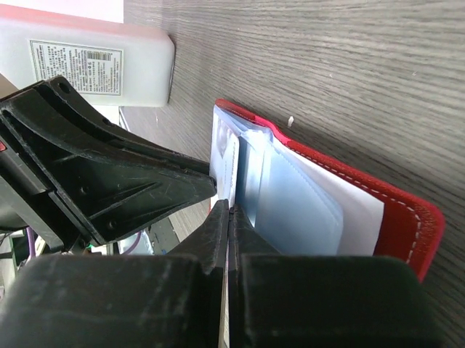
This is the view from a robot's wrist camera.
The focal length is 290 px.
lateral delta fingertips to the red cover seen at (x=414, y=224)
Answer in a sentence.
To be in line with the red cover seen at (x=414, y=224), the fingertips should slide 58 millimeters right.
